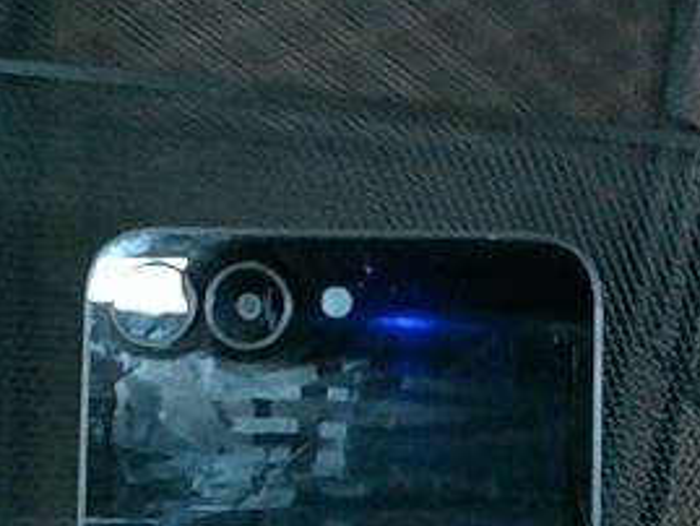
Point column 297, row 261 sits 152 millimetres from the camera.
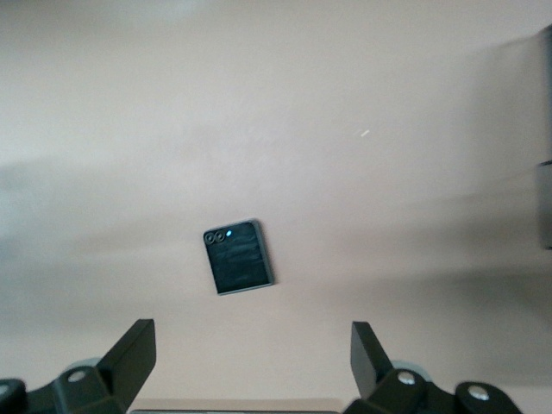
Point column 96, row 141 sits 456 millimetres from the camera.
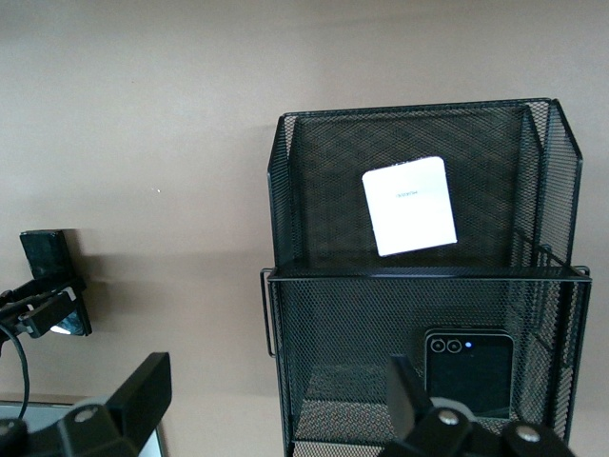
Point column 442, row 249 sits 432 millimetres from the camera.
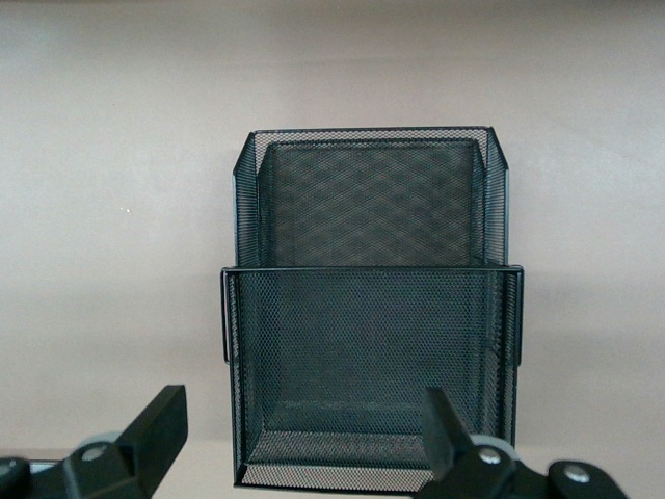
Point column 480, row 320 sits 447 millimetres from the camera.
